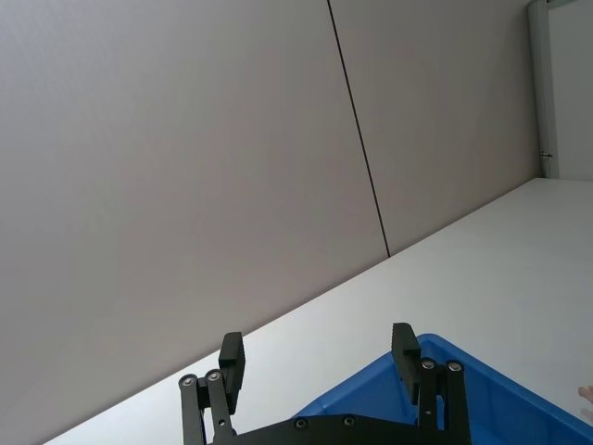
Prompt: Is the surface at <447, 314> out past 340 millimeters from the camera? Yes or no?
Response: yes

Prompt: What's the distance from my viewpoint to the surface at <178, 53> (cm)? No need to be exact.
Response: 46 centimeters

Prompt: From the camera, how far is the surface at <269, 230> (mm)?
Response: 555 millimeters

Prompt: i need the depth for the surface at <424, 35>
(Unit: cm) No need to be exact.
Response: 62 centimeters

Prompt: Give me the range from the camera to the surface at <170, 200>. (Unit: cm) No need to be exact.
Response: 48 centimeters

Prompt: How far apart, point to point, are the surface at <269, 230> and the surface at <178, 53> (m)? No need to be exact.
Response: 0.27 meters

